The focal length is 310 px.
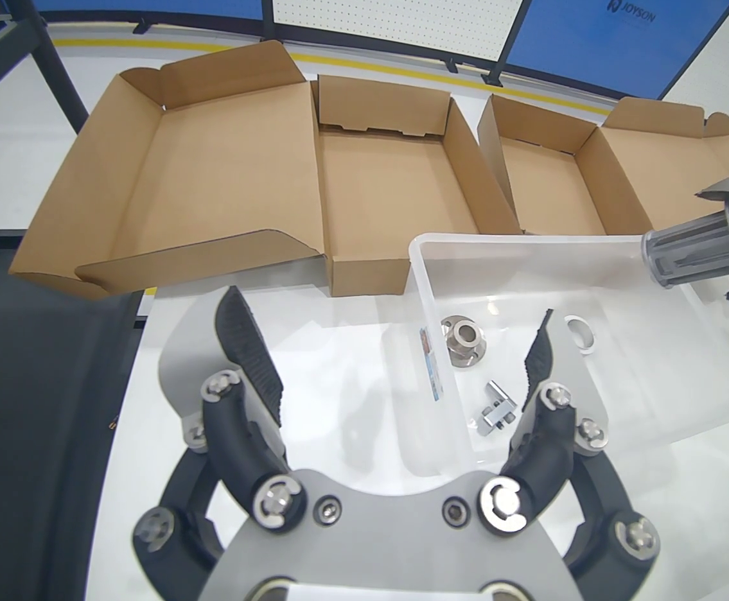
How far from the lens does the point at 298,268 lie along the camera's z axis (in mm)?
350

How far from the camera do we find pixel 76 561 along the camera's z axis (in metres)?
0.34

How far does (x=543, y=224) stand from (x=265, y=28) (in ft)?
6.94

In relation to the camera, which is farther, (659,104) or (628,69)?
(628,69)

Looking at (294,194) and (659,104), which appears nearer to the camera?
(294,194)

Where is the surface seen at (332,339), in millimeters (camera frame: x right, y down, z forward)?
(-32, 40, 314)

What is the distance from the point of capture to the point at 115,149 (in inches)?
13.90

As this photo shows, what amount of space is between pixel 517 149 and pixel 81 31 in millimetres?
2698

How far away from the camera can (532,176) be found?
477mm

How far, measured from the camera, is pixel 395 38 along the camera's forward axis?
5.820 feet

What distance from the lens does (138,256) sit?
9.58 inches

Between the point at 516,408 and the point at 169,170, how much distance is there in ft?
1.53

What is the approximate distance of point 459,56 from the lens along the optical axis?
73.49 inches

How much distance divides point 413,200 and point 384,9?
6.369 ft

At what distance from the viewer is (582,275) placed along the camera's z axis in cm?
34.3

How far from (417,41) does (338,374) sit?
2259 mm

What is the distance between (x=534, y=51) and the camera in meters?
1.85

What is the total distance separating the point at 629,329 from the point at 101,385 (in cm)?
74.4

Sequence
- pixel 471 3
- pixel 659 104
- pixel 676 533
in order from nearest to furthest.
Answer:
pixel 676 533, pixel 659 104, pixel 471 3

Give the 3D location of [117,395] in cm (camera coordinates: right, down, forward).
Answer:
(-38.0, 14.7, 47.1)

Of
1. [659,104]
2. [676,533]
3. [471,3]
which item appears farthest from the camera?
[471,3]

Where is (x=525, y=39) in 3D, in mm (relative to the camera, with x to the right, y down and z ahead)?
(1005, -1647, 1786)

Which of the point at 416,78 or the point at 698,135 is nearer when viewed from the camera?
the point at 698,135
